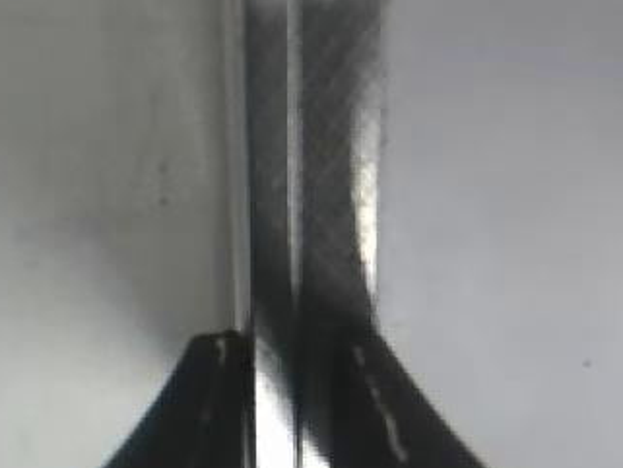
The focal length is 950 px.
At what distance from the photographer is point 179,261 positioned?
12.6 cm

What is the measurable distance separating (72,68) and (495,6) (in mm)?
52

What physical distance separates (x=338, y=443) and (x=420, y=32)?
4.9 centimetres

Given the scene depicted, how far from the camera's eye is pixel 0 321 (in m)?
0.12

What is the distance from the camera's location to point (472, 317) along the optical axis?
0.13 meters

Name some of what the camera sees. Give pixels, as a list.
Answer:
- grey frame strip (317, 12)

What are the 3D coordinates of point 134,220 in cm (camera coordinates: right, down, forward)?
(-2.3, -0.2, 12.1)

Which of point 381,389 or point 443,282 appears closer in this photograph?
point 381,389

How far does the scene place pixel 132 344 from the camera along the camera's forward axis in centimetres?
12.9

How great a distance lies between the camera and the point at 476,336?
13.6 cm

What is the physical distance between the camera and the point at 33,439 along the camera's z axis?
0.442 feet

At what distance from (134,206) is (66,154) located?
11 millimetres

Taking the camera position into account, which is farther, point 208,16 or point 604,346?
point 604,346

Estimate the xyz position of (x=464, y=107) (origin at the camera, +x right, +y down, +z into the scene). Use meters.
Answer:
(0.019, -0.016, 0.121)

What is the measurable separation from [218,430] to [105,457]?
49 millimetres

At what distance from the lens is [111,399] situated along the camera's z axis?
0.13 metres

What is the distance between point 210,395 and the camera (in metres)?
0.10
